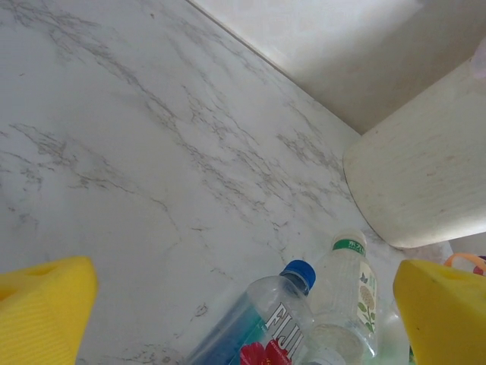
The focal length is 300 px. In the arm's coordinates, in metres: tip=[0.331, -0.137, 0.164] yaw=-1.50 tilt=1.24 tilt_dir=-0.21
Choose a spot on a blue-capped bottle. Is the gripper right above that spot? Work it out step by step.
Blue-capped bottle: at (263, 328)
Where the gripper would land: (99, 332)
Error right in the image ≈ 0.097 m
Error up in the image ≈ 0.006 m
Image right, in the arm's axes = (cos(yaw), sin(yaw)) = (cos(-1.50), sin(-1.50)) = (0.071, -0.997)
Image up, in the arm's axes = (-sin(yaw), cos(yaw)) = (0.997, 0.071)
Move = error right × image right + error up × image up = 0.097 × (0.071, -0.997) + 0.006 × (0.997, 0.071) = (0.013, -0.096) m
Goal = tip + move = (0.331, -0.137) + (0.013, -0.096) = (0.344, -0.233) m
Distance to move = √(0.013² + (-0.096)²) = 0.097 m
Lined up (within 0.02 m)? 0.097 ≥ 0.02, so no
